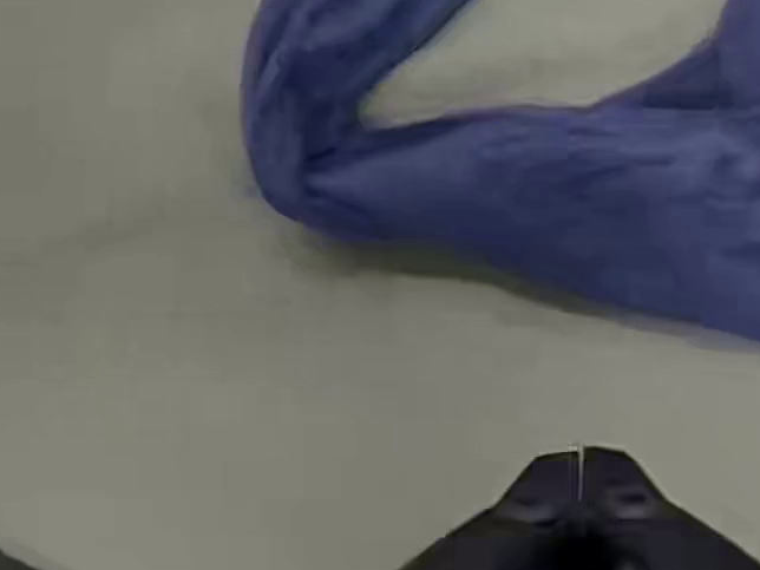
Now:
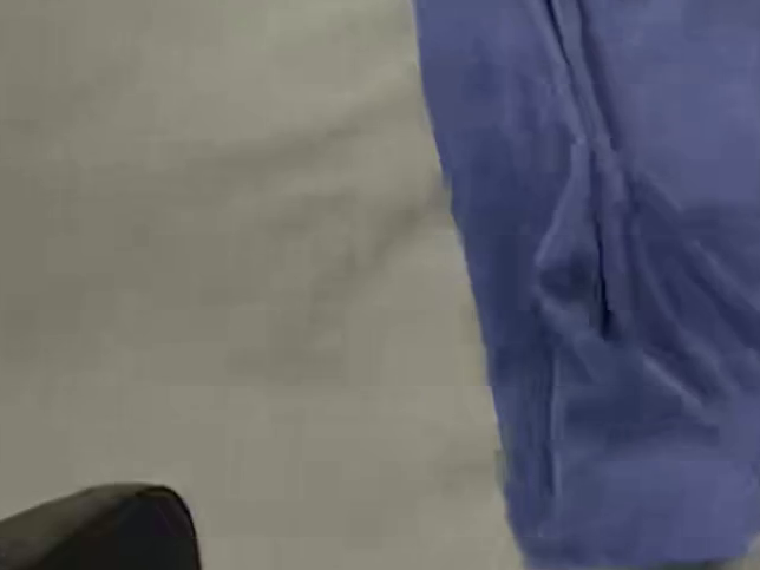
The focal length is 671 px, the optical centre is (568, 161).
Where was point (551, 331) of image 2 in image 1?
moved
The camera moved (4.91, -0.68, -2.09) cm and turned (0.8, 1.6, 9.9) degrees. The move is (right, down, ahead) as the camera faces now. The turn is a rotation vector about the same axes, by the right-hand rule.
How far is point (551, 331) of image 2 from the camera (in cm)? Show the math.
Match in image 1: it moved, so can't triangulate
Estimated depth ≈ 22.0 cm
